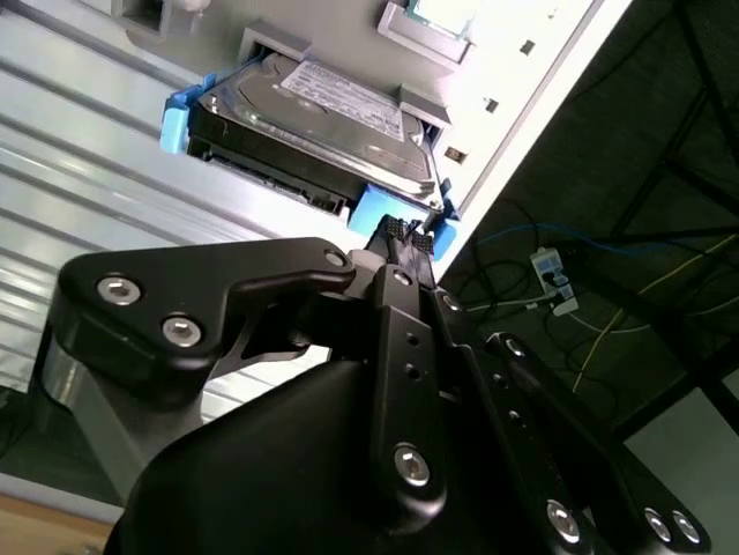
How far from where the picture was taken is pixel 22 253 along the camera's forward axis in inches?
14.97

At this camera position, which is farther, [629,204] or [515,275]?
[515,275]

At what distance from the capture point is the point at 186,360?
6.8 centimetres

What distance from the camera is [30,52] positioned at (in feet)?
0.97

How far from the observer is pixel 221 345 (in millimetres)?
75

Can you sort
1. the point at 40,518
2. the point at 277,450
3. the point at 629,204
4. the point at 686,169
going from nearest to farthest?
the point at 277,450 < the point at 40,518 < the point at 686,169 < the point at 629,204

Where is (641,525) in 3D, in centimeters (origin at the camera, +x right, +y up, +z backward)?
(4.8, -4.4, -7.9)

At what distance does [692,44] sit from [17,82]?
1.19m

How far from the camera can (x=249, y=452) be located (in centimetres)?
6.3

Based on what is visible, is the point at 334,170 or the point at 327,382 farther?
the point at 334,170

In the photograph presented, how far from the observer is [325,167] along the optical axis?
0.17 m

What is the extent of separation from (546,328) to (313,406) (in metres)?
1.47

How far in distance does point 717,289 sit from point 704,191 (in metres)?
0.49

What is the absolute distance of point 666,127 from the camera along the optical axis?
108.3 centimetres

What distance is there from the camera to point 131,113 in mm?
315

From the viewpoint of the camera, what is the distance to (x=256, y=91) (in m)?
0.18

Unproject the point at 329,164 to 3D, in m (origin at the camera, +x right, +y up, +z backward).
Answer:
(-0.014, 0.041, -0.170)

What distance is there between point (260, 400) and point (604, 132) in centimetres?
123.9

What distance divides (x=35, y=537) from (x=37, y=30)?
991mm

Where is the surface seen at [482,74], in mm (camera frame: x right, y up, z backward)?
(73, 128, -289)

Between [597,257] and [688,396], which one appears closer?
[597,257]

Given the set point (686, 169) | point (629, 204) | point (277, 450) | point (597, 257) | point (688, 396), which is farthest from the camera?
point (688, 396)

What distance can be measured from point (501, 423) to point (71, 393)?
2.89 inches
